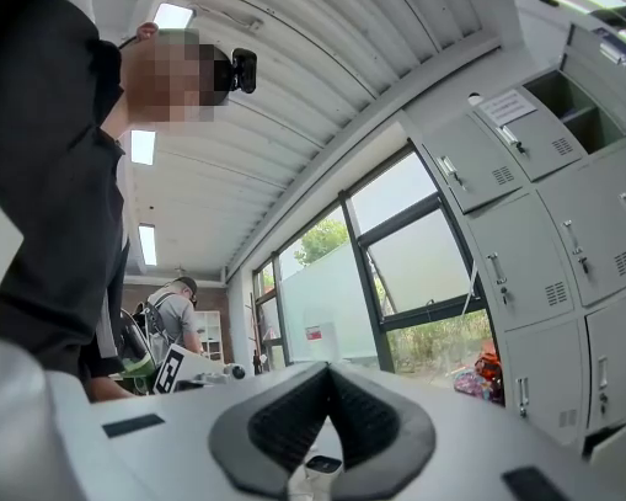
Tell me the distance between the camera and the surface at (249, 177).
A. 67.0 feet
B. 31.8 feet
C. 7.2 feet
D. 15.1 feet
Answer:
C
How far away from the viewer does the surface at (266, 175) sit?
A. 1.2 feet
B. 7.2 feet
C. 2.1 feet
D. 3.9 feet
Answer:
B
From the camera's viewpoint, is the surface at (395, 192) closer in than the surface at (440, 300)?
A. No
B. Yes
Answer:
A
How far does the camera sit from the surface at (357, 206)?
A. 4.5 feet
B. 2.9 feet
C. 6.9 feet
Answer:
C
